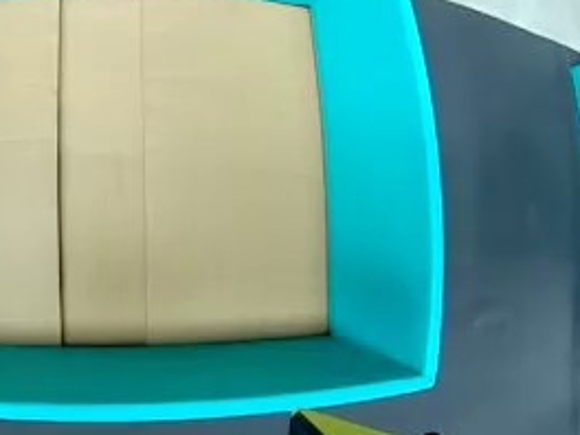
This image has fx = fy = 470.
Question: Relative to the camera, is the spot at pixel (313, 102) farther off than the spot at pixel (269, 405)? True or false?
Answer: true

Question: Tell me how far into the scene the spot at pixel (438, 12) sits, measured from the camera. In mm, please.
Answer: 454 mm

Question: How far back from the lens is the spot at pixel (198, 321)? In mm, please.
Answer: 336 mm

